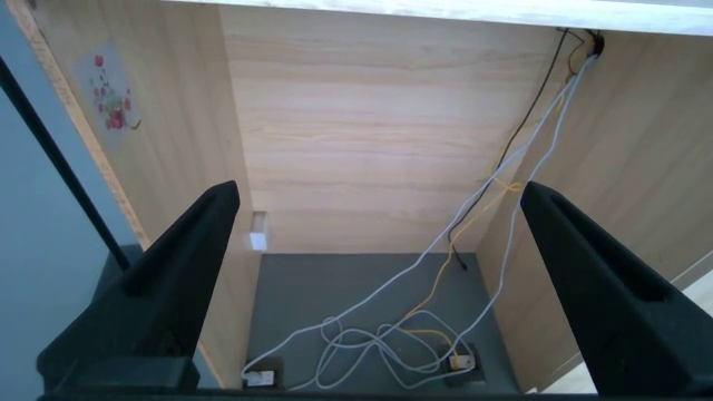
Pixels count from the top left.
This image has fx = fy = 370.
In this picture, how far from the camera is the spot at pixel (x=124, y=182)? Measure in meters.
Roughly 0.370 m from the viewpoint.

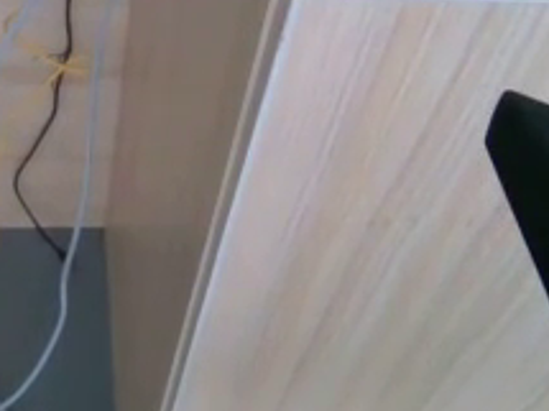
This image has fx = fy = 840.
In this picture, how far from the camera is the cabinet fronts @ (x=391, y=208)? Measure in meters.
Roughly 0.522 m from the viewpoint.

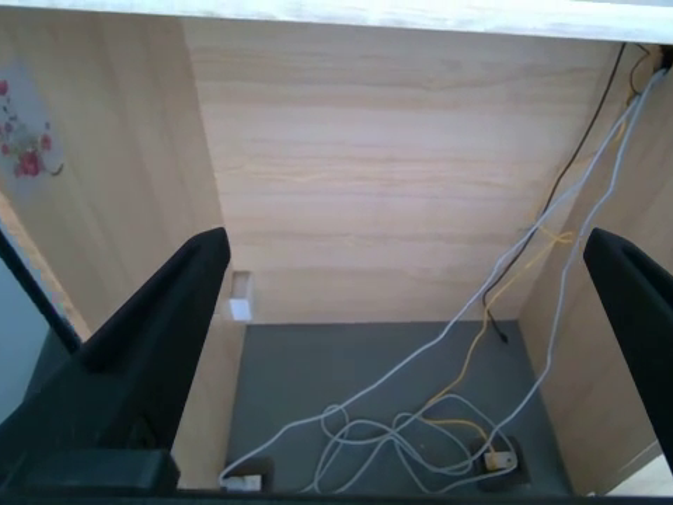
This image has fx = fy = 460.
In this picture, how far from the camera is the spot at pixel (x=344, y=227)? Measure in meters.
Roughly 0.961 m from the viewpoint.

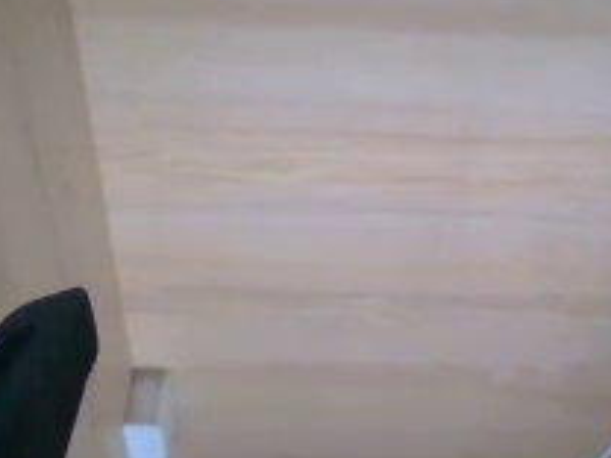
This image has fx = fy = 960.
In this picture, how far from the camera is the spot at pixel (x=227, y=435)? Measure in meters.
Roughly 1.103 m from the viewpoint.

